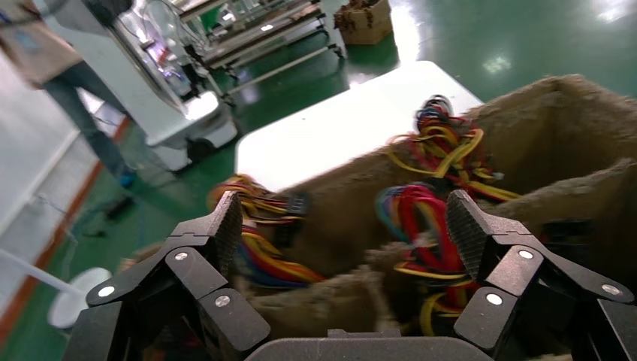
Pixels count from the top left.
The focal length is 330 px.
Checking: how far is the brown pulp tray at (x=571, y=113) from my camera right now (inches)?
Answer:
Estimated at 9.8 inches.
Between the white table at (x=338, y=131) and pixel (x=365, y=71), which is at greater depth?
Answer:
Pixel (x=365, y=71) lies farther out.
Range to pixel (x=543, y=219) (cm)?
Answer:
Estimated at 22.1 centimetres.
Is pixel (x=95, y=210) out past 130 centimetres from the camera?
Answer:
yes
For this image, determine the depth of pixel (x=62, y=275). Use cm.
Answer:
Looks like 219.7 centimetres.
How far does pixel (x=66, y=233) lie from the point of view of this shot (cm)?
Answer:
That's 256.8 centimetres.
